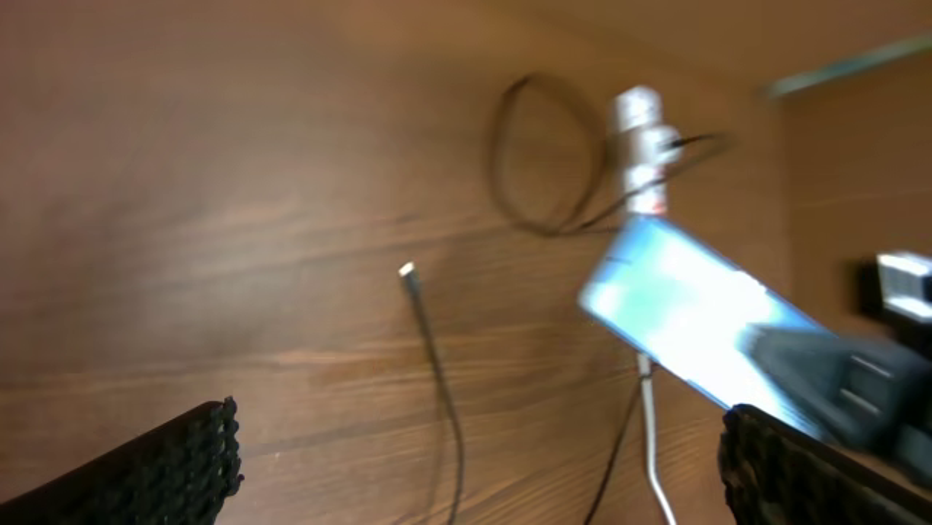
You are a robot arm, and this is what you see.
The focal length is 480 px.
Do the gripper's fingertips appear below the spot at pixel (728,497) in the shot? No.
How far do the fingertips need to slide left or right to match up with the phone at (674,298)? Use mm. Looks like 125 millimeters to the right.
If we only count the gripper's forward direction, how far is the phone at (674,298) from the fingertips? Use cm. About 17.6 centimeters.
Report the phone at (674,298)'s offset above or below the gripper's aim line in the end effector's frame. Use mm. It's 72 millimeters down in the gripper's frame.
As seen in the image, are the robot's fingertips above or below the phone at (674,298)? In the image, the robot's fingertips are below the phone at (674,298).
